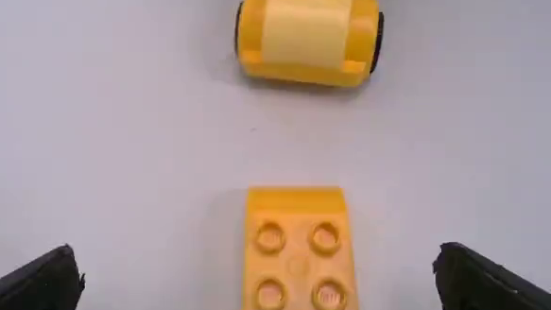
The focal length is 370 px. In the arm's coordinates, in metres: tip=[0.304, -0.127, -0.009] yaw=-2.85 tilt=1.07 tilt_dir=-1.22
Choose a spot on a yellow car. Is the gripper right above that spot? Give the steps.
Yellow car: pixel (310, 18)
Spot straight below the gripper: (261, 272)
Error right in the image ≈ 0.021 m
Error up in the image ≈ 0.088 m
Image right, in the arm's axes = (cos(yaw), sin(yaw)) = (cos(-2.85), sin(-2.85)) = (-0.958, -0.287)
Image up, in the arm's axes = (-sin(yaw), cos(yaw)) = (0.287, -0.958)
Move = error right · image right + error up · image up = 0.021 · (-0.958, -0.287) + 0.088 · (0.287, -0.958) = (0.005, -0.090) m
New position = tip + move = (0.304, -0.127) + (0.005, -0.090) = (0.309, -0.217) m
Distance to move = √(0.005² + (-0.090)²) = 0.090 m
Lined up (within 0.02 m)? 0.090 ≥ 0.02, so no
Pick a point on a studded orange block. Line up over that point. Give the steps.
Studded orange block: pixel (298, 264)
Spot straight below the gripper: (261, 272)
Error right in the image ≈ 0.010 m
Error up in the image ≈ 0.002 m
Image right, in the arm's axes = (cos(yaw), sin(yaw)) = (cos(-2.85), sin(-2.85)) = (-0.958, -0.287)
Image up, in the arm's axes = (-sin(yaw), cos(yaw)) = (0.287, -0.958)
Move = error right · image right + error up · image up = 0.010 · (-0.958, -0.287) + 0.002 · (0.287, -0.958) = (-0.009, -0.005) m
New position = tip + move = (0.304, -0.127) + (-0.009, -0.005) = (0.295, -0.132) m
Distance to move = √((-0.009)² + (-0.005)²) = 0.010 m
Lined up to begin with (within 0.02 m)? 0.010 < 0.02, so yes
